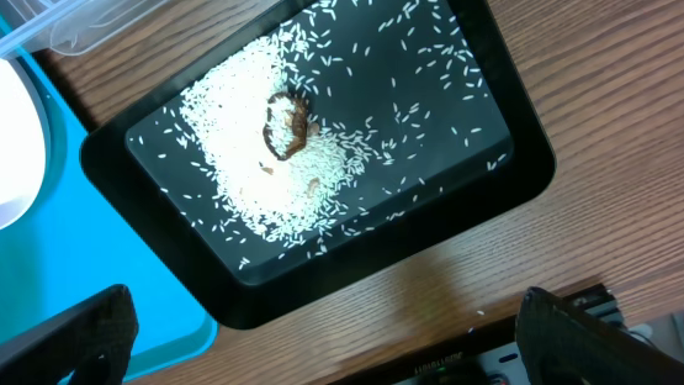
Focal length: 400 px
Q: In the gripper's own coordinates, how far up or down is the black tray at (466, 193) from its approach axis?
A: 2.9in down
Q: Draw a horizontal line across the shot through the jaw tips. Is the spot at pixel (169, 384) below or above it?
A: below
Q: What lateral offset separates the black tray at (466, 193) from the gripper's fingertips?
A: 4.1in to the right
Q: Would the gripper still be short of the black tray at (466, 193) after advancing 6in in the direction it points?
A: yes
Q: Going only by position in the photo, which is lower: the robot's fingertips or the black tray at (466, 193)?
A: the robot's fingertips
